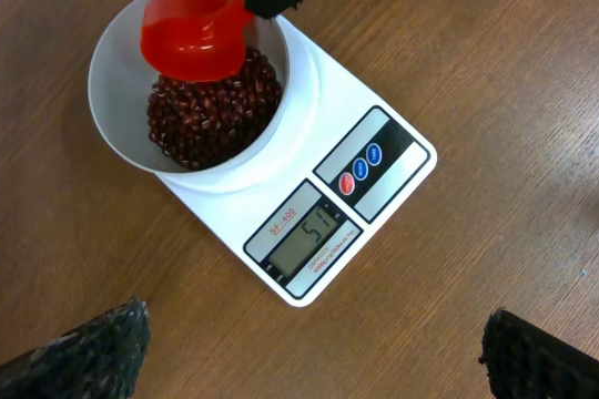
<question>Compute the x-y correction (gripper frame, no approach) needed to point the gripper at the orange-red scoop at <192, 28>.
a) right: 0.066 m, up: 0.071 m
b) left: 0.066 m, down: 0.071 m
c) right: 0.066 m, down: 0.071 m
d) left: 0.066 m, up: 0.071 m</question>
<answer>d</answer>
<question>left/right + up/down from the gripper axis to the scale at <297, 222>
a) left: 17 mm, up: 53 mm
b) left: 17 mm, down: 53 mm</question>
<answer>b</answer>
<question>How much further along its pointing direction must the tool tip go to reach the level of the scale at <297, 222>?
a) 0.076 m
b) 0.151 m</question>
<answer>b</answer>
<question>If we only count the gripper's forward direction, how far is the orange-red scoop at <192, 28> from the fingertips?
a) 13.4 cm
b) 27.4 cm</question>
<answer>a</answer>
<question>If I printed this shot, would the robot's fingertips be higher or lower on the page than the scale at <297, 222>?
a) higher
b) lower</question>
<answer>b</answer>
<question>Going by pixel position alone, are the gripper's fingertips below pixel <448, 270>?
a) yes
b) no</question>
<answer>a</answer>
